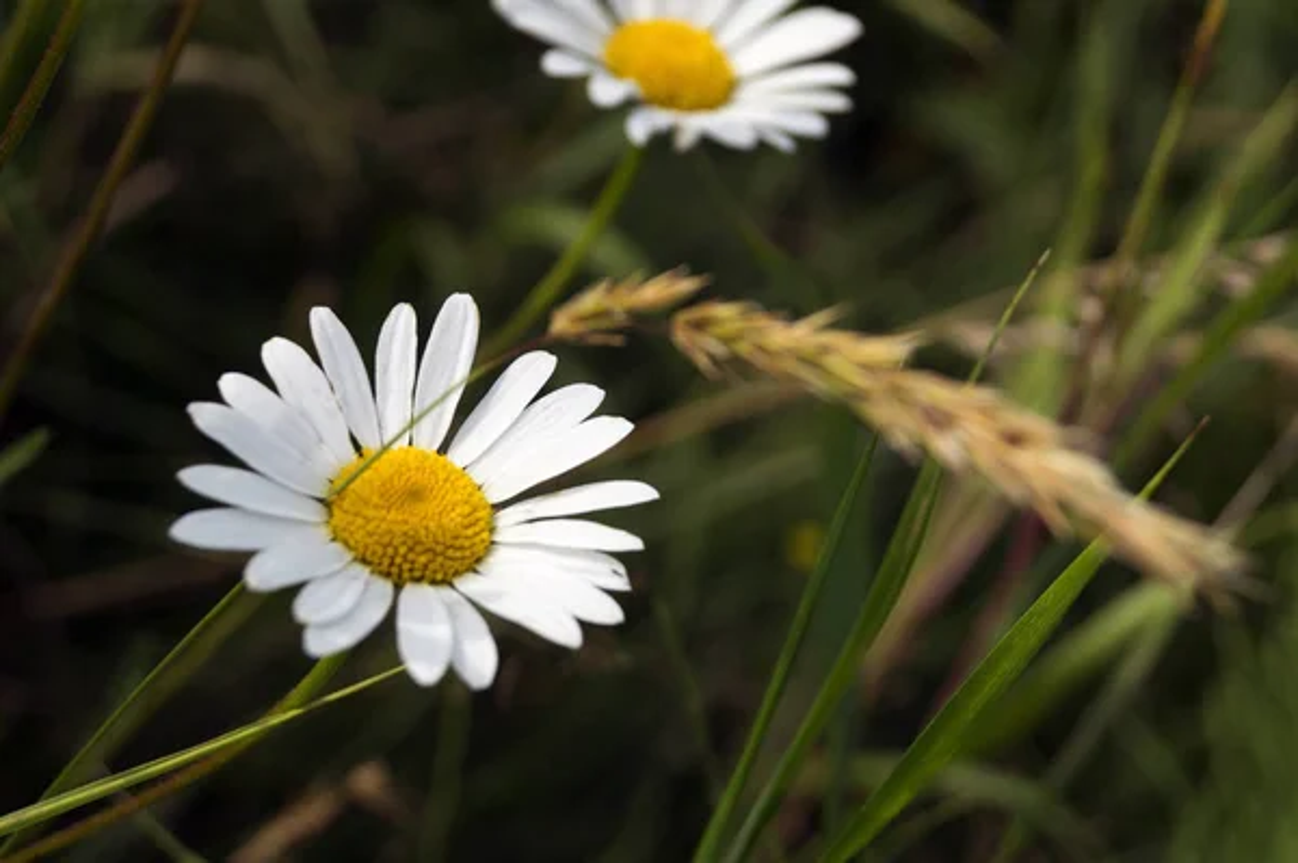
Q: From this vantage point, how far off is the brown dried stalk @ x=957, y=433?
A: 18.6 cm
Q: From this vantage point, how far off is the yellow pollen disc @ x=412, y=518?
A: 20.2 cm
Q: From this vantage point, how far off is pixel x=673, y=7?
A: 31.0 cm
